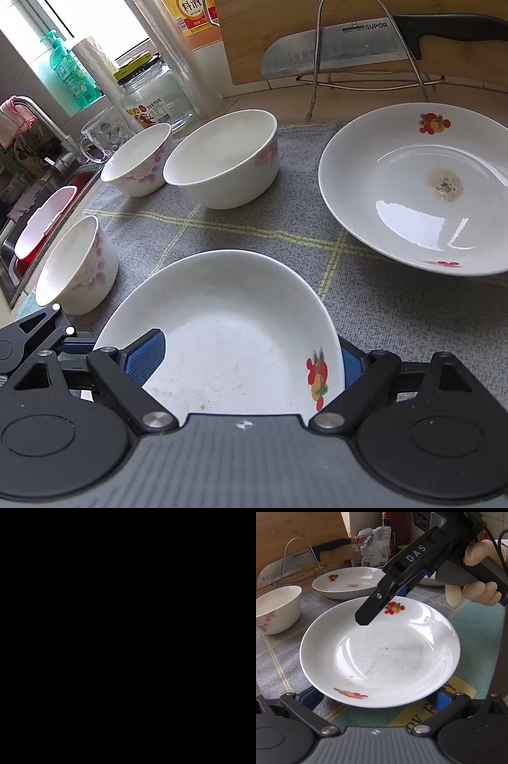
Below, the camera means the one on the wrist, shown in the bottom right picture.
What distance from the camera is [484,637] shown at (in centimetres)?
24.0

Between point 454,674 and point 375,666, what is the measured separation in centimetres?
10.1

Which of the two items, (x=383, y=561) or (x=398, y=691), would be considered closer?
(x=398, y=691)

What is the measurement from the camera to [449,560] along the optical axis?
0.145 metres

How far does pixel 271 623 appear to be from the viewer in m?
0.205

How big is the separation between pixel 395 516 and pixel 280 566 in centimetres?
46.1

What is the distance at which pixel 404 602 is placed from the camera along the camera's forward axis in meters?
0.222

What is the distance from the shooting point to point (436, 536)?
0.115 meters

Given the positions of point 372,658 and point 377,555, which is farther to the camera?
point 377,555

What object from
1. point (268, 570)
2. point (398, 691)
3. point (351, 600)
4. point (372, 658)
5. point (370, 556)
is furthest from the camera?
point (370, 556)

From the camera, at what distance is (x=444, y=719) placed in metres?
0.066

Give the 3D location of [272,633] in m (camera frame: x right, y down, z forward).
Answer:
(-0.186, -0.010, 0.223)

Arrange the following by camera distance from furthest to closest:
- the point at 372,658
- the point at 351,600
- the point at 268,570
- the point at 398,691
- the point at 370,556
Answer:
the point at 370,556 > the point at 268,570 > the point at 351,600 > the point at 372,658 > the point at 398,691

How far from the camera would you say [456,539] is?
0.406 feet

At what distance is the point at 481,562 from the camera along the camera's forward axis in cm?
14.1

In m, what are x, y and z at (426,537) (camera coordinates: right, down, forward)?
(0.041, -0.090, 0.118)

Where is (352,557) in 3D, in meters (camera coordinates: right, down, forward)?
(-0.093, -0.261, 0.456)

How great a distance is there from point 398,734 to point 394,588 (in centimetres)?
11.9

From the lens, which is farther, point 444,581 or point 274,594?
point 274,594

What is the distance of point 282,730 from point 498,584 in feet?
0.780

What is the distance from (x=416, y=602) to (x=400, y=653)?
0.079 metres

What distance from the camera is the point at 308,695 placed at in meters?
0.105

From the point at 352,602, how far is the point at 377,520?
55.3 centimetres
